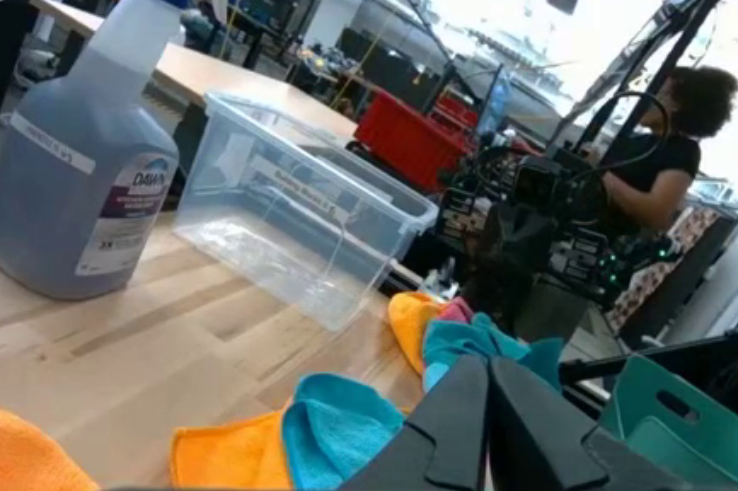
Question for the scene: gripper goes 50 centimeters ahead in its facing direction — is the cloth at pixel (225, 456) still beyond it? (Y/N)

N.

Report the horizontal and vertical correction that brings the gripper in line with the white tag at pixel (58, 149). I need it in centimetres. No need to be exact. Number only. Count right and down as positive.

[-26, -2]

how far ahead along the gripper direction is the white tag at pixel (58, 149)
I need it in centimetres. No need to be exact. Number only.

27

Move the jaws to point at the cloth at pixel (225, 456): how far each way, in centimetres? No need to be exact. Number only. Use signs: + is right and down.

[-14, 16]

